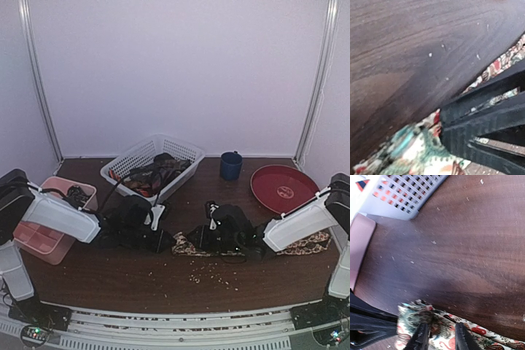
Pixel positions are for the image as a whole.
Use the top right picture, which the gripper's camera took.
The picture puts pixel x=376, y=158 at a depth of 9.5 cm.
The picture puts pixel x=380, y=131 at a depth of 13.2 cm.
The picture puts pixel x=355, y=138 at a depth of 12.1 cm.
